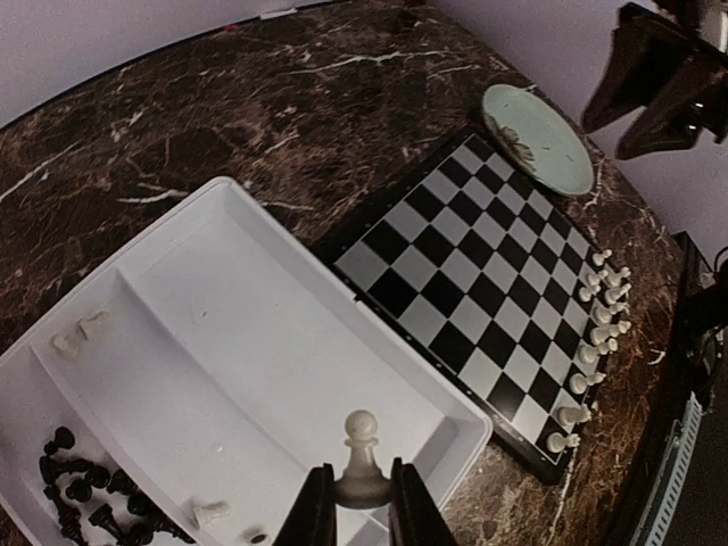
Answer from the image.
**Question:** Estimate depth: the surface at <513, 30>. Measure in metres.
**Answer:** Approximately 0.608 m

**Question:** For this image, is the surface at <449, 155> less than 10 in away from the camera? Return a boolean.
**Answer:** False

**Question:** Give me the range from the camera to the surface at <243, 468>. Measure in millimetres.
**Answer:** Approximately 229 mm

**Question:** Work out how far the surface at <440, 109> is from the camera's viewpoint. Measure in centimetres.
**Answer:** Approximately 45.2 cm

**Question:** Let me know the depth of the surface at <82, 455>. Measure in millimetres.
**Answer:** Approximately 196 mm

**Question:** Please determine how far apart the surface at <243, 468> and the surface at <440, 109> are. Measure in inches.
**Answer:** Approximately 17.3 in

